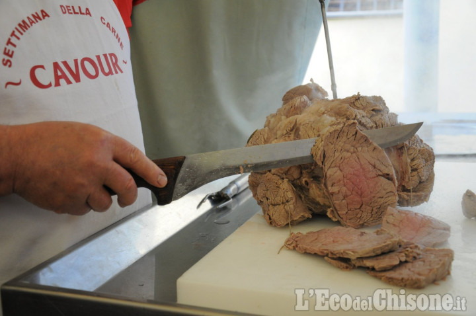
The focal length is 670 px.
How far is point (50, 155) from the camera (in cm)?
70.9
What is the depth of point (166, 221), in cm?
95.2
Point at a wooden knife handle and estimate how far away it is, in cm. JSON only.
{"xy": [170, 174], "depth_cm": 77.5}
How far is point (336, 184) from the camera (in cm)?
82.6
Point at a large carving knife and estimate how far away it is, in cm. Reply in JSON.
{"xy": [249, 162], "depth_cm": 81.7}
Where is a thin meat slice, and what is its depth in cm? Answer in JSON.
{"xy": [344, 242], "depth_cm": 75.7}
